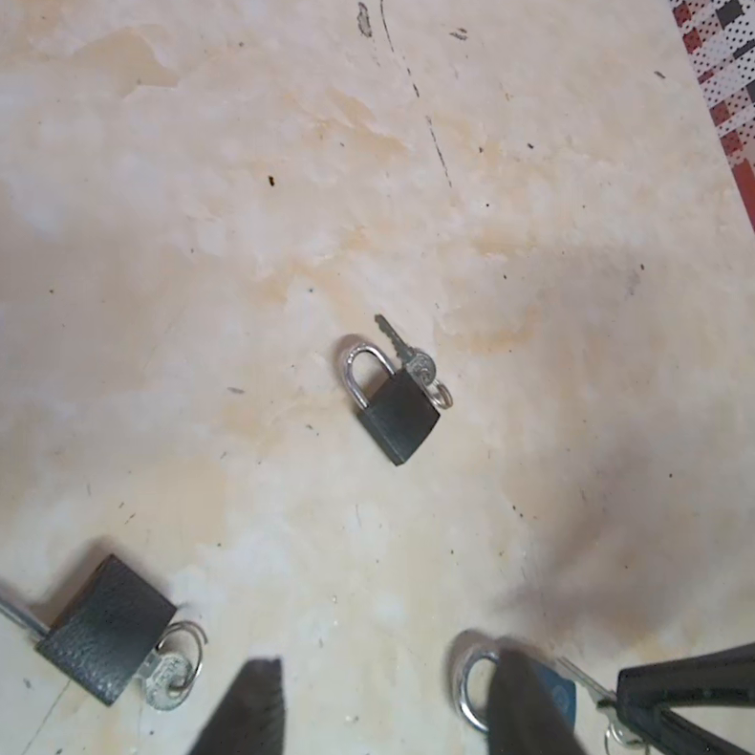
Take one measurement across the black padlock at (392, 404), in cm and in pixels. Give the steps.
True size ≈ 5.2 cm
Edge pixels: (346, 347), (421, 441)
Apparent size = √((421 - 346)² + (441 - 347)²) = 120 px
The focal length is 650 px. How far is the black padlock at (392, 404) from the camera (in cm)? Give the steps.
Depth = focal length × true size / apparent size = 650 × 5.2 / 120 = 28.2 cm
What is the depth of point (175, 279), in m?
0.260
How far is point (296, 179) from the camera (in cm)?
30.9
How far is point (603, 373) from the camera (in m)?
0.389
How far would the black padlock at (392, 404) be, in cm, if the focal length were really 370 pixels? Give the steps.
Depth = focal length × true size / apparent size = 370 × 5.2 / 120 = 16.0 cm
